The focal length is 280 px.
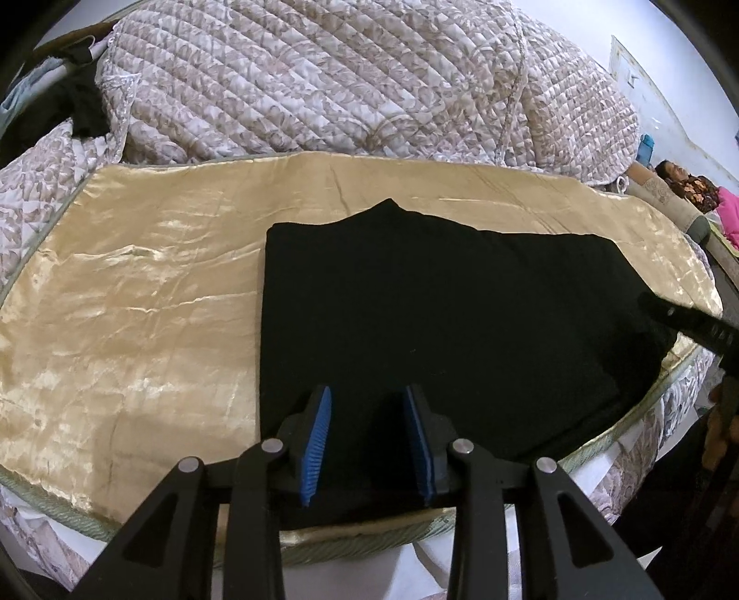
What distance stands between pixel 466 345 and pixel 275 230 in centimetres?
15.8

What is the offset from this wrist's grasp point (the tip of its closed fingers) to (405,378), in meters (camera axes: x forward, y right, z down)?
(0.002, 0.020, -0.006)

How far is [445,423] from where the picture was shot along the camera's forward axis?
88 millimetres

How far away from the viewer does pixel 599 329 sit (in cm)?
16.4

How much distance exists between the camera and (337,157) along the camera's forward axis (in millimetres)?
388

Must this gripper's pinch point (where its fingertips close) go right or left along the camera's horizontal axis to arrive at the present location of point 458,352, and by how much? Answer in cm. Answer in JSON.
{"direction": "right", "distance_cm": 5.0}

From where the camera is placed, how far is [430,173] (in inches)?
14.81

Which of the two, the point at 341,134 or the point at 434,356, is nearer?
the point at 434,356

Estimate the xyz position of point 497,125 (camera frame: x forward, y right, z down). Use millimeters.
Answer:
(446, 277, -402)

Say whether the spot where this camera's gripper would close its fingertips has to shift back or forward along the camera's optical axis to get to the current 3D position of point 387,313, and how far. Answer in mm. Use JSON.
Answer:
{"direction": "forward", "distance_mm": 28}

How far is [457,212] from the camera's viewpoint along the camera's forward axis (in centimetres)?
28.7

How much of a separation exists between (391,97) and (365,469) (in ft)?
1.711

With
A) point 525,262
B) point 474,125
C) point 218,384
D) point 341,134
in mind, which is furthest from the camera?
point 474,125

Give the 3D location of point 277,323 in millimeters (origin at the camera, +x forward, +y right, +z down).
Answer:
(151, -48, 4)

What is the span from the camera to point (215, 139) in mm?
357

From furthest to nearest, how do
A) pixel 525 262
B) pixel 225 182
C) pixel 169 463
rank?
pixel 225 182
pixel 525 262
pixel 169 463

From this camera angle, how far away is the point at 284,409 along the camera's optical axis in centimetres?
12.1

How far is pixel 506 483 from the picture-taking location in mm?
61

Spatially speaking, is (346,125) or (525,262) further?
(346,125)

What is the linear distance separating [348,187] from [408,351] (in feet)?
0.797

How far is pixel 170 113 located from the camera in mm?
296

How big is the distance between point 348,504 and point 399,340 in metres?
0.085

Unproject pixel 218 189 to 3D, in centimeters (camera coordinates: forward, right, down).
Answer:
(30.1, -18.7, -16.3)

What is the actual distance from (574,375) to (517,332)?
0.158 feet

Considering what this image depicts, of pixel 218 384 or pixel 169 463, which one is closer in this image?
pixel 169 463

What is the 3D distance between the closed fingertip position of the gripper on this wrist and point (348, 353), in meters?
0.021

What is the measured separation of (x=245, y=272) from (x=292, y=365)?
99 mm
